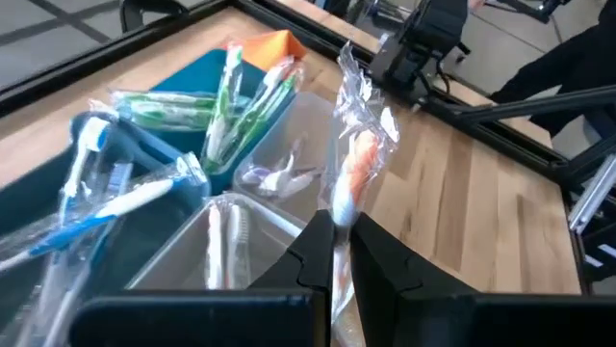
- camera range to the orange-handled toothbrush located at (x=355, y=173): 95 mm
- viewer distance to the green toothbrushes located at (x=222, y=112): 350 mm
- pixel (x=459, y=95) camera range: 646 mm
- camera depth of pixel (x=108, y=66): 422 mm
